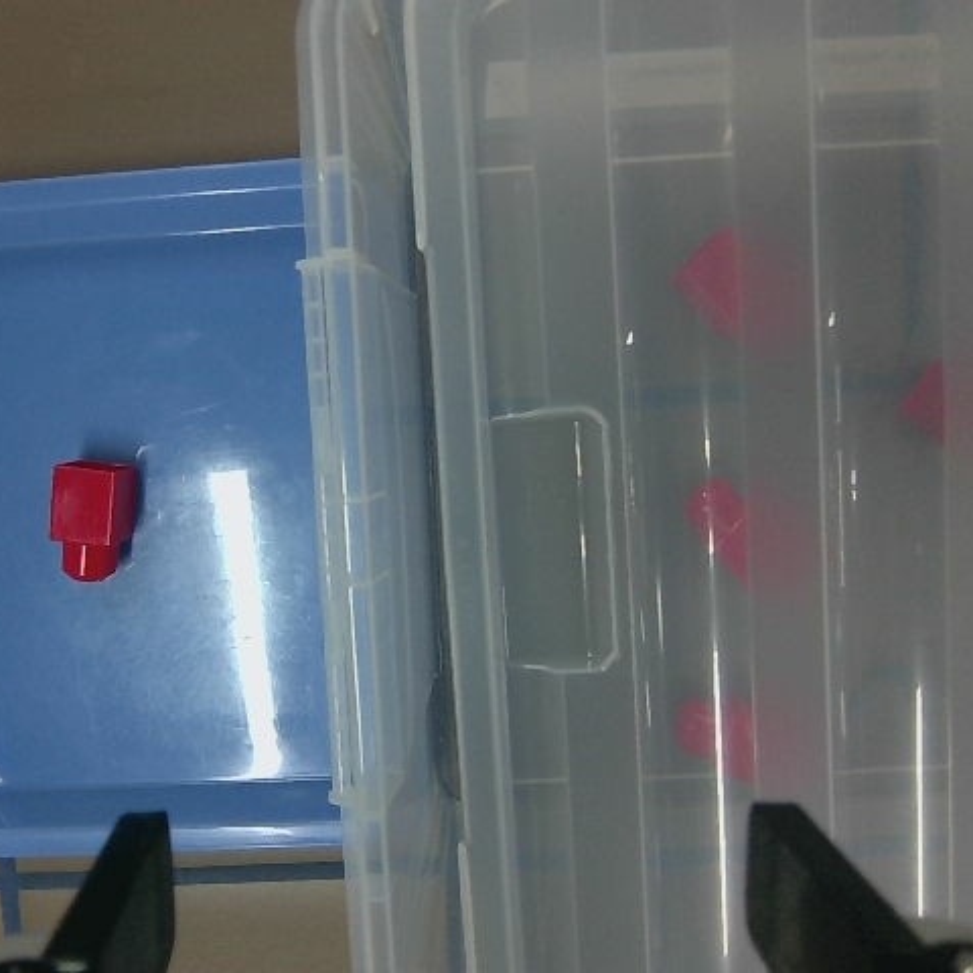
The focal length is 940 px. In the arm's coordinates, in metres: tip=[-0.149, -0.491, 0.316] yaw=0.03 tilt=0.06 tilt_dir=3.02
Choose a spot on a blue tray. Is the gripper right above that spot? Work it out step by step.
Blue tray: pixel (47, 323)
Going straight down, the gripper lands at: (441, 542)
Offset right in the picture ≈ -0.200 m
Offset up in the picture ≈ 0.113 m
Picture right, in the arm's axes = (cos(yaw), sin(yaw)) = (cos(0.03), sin(0.03)) = (1.000, 0.030)
Picture up, in the arm's axes = (-sin(yaw), cos(yaw)) = (-0.030, 1.000)
Move = offset right * picture right + offset up * picture up = -0.200 * (1.000, 0.030) + 0.113 * (-0.030, 1.000) = (-0.203, 0.107) m
Target = tip + move = (-0.149, -0.491) + (-0.203, 0.107) = (-0.352, -0.384) m
Length of the move = sqrt((-0.203)^2 + 0.107^2) = 0.229 m
Lined up (within 0.02 m)? 0.229 >= 0.02, so no
